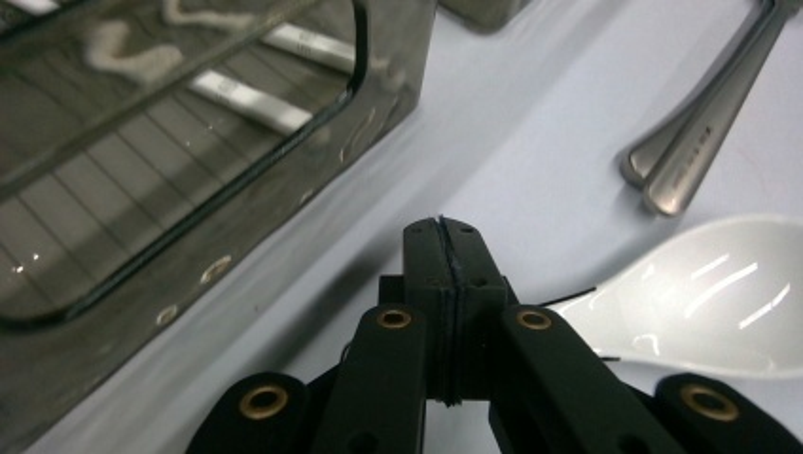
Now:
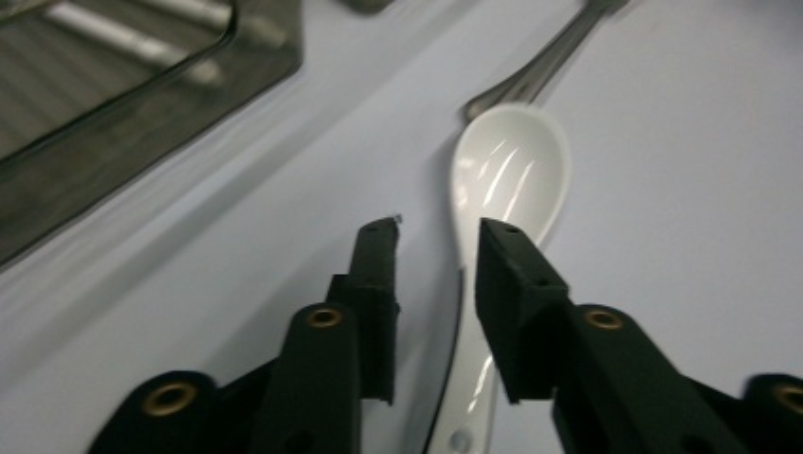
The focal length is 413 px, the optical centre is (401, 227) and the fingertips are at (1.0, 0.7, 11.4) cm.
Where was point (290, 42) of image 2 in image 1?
[410, 83]
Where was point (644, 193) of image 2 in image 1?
out of view
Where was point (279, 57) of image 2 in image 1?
[396, 103]
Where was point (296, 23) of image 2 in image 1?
[419, 60]
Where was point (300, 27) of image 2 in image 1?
[422, 64]
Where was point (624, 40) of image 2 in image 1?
out of view
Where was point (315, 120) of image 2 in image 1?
[438, 179]
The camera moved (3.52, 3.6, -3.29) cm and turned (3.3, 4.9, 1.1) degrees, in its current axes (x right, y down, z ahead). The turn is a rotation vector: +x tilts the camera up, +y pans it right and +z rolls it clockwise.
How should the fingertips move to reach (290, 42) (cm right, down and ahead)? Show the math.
Match in image 1: (410, 83)
Lens distortion: small
With the camera's turn undone = (410, 83) rotated by (-3.3, -4.9, -1.1) degrees = (372, 109)
Shift in x = 372 − 290 = 82 px
Pixels from centre = 372 − 401 = -29 px
Depth = (focal length × move right − pixels from centre × move ahead) / shift = (413 × 3.52 − (-29) × (-3.29)) / 82 = (1453.76 − 95.41) / 82 = 1358.35 / 82 = 16.6 cm
Right of the camera = (x − centre x) × depth / focal length = (290 − 401) × 16.6 / 413 = -4.5 cm
Down from the camera = (y − centre y) × depth / focal length = (42 − 227) × 16.6 / 413 = -7.4 cm
Offset = (right, down, depth) − fingertips = (-4.5, -7.4, 16.6) − (1.0, 0.7, 11.4) = (-5.5, -8.1, 5.2) cm
Between the fingers? no
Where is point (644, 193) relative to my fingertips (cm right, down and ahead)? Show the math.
Match in image 1: out of view, so can't triangulate
Depth ≈ 17.6 cm
Right of the camera ≈ 10.5 cm
Down from the camera ≈ -1.4 cm
Offset = (right, down, depth) − fingertips = (10.5, -1.4, 17.6) − (1.0, 0.7, 11.4) = (9.5, -2.1, 6.2) cm
Between the fingers? no
